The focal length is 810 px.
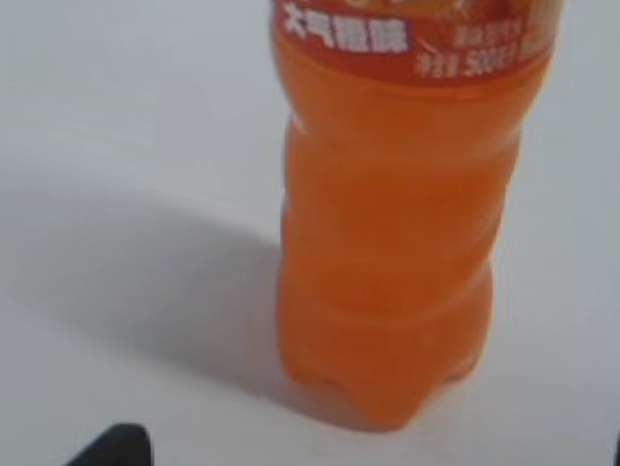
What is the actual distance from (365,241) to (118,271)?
0.340 ft

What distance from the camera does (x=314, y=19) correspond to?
14.3 cm

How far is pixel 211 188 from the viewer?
0.284 meters

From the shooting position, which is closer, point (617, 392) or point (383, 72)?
point (383, 72)

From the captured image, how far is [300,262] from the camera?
0.639 ft

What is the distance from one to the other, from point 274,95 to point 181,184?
0.064 meters

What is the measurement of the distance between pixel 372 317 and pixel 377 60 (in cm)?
7.2

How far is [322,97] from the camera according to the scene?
153 millimetres

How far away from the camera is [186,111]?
1.038 ft

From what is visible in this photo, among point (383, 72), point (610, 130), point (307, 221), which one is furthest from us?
point (610, 130)

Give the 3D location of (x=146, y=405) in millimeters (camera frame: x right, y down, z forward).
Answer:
(-43, 45, 218)

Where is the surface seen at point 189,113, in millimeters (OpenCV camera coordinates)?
(-46, -45, 316)

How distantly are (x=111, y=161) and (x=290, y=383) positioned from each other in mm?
114

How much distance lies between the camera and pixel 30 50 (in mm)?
340

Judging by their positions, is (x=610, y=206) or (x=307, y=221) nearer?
(x=307, y=221)

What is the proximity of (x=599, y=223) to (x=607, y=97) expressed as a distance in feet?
0.254

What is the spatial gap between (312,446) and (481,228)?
7.3 centimetres

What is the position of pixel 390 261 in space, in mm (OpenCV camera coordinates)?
(18, 6, 182)

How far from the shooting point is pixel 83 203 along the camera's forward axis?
276 millimetres

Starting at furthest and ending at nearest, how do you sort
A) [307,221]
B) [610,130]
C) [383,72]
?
1. [610,130]
2. [307,221]
3. [383,72]

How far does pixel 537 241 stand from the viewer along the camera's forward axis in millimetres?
269

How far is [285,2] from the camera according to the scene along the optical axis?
5.78 inches

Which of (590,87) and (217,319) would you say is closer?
(217,319)
